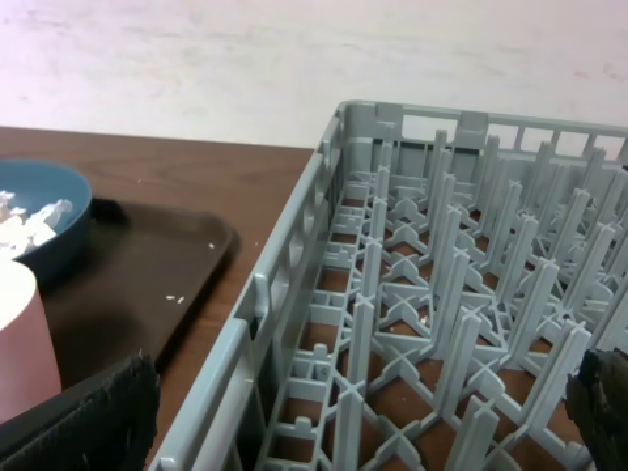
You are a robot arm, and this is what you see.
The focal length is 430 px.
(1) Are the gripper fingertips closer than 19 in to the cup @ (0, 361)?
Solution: Yes.
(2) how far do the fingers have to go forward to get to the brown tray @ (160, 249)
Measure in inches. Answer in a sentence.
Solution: Looking down the gripper's axis, the fingertips are behind the brown tray @ (160, 249) by 10.7 in.
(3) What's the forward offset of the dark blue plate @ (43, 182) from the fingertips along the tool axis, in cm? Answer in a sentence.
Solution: The forward offset of the dark blue plate @ (43, 182) from the gripper's fingertips along the approach axis is 30.8 cm.
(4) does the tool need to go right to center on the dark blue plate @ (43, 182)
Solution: No.
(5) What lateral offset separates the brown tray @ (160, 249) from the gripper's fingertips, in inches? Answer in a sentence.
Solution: For the fingers to line up with the brown tray @ (160, 249), the hand should shift 7.2 in to the left.
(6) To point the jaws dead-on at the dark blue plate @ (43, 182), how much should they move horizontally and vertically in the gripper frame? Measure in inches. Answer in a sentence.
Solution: The in-plane displacement from the gripper axis to the dark blue plate @ (43, 182) amounts to 11.8 in to the left and 2.0 in down.
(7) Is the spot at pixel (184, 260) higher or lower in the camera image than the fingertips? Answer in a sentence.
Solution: In the camera image, the spot at pixel (184, 260) appears higher than the fingertips.
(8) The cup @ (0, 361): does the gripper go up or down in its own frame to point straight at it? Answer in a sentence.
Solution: To aim directly at the cup @ (0, 361), the end effector must shift, in its own frame, down.
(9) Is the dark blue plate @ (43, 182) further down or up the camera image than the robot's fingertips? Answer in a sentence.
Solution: In the camera image, the dark blue plate @ (43, 182) appears further up.
